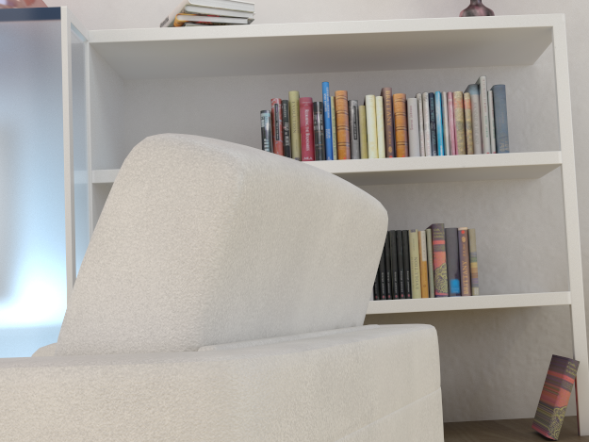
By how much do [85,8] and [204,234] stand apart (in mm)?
2576

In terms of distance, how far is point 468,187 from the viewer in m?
3.17

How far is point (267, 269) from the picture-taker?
1081mm

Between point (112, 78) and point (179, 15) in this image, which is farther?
point (112, 78)

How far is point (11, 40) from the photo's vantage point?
8.51 ft

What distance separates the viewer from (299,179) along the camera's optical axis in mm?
1119

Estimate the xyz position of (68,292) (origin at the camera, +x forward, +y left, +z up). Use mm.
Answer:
(2510, 662, -211)

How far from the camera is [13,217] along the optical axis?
2.54 meters

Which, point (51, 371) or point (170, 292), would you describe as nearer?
point (51, 371)

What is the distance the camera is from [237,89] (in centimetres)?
325

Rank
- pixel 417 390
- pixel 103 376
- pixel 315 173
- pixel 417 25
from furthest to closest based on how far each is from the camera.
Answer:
pixel 417 25
pixel 417 390
pixel 315 173
pixel 103 376

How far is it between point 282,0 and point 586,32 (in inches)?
47.0

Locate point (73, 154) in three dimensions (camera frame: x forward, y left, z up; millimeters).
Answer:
(2582, 664, 201)

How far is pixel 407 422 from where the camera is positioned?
1256 millimetres

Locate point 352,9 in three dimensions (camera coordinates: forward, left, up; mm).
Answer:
(3256, -228, 819)

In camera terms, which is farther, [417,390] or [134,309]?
[417,390]

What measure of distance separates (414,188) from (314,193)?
205 cm

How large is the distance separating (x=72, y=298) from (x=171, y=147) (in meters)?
0.22

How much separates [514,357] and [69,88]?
183 centimetres

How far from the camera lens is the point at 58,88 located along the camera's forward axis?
8.44ft

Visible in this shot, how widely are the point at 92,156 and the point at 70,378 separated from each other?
202cm

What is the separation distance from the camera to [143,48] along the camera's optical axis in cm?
288

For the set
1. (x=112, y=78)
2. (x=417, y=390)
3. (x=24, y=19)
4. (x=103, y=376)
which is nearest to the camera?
(x=103, y=376)
